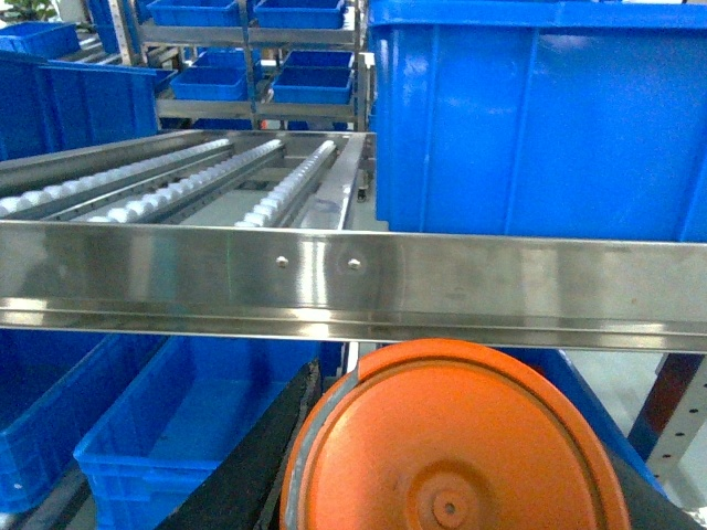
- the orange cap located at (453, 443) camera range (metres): 0.062
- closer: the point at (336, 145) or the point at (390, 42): point at (390, 42)
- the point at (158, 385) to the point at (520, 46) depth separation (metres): 0.555
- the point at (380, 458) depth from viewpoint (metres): 0.062
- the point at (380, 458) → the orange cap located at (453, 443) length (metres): 0.010
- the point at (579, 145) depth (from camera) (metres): 0.312
